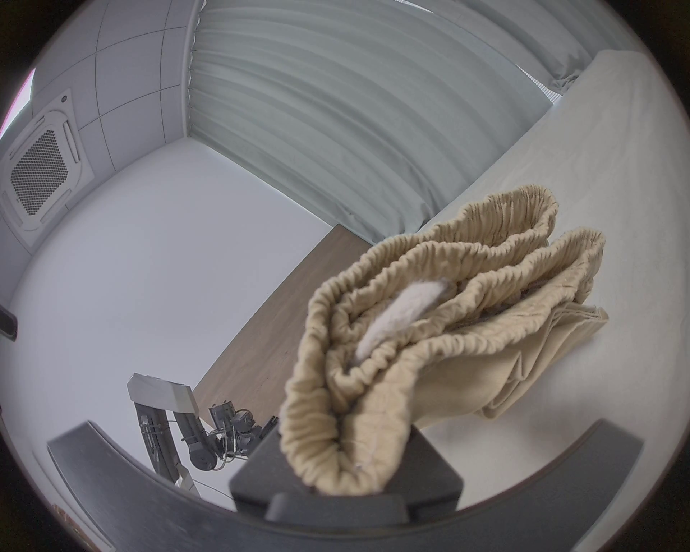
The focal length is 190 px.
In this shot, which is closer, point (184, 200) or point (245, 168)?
point (184, 200)

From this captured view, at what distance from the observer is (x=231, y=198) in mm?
1251

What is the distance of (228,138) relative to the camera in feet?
3.992

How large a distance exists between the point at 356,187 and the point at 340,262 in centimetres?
52.6

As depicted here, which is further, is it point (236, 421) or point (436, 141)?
point (436, 141)

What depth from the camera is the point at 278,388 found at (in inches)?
30.68

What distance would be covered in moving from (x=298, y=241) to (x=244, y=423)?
1155mm

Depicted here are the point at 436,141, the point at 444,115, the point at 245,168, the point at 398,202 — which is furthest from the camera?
the point at 245,168

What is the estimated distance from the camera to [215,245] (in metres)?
1.041

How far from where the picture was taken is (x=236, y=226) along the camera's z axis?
115.9cm

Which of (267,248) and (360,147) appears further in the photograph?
(267,248)

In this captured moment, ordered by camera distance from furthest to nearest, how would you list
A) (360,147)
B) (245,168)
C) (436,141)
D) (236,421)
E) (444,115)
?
(245,168), (360,147), (436,141), (444,115), (236,421)

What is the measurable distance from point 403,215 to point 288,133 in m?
0.978

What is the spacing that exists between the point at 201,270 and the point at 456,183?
1.555 m

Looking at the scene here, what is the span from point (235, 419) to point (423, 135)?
4.244 feet

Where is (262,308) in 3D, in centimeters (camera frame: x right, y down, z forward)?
(-44.2, 17.0, 95.0)

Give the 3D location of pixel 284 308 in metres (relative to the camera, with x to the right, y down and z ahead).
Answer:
(-0.329, 0.176, 0.988)

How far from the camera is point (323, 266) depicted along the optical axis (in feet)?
3.957

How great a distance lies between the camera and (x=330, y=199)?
1338mm

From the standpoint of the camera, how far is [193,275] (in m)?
0.906

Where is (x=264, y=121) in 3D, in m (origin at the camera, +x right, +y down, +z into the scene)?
(-0.571, -1.117, 1.033)

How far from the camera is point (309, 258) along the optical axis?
3.933ft

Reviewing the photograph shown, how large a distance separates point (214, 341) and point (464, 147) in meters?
1.613
